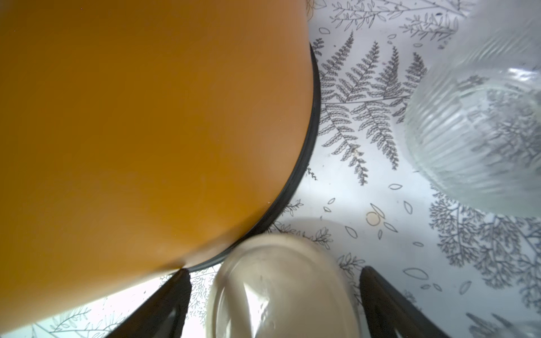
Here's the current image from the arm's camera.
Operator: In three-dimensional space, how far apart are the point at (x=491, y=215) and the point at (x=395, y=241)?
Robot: 47 millimeters
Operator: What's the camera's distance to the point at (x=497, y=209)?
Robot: 94 millimeters
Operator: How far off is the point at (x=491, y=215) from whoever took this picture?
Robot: 97 millimeters
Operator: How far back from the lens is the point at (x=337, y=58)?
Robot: 137 millimeters
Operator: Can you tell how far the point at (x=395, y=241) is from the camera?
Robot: 106 millimeters
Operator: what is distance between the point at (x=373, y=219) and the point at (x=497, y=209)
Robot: 57 millimeters
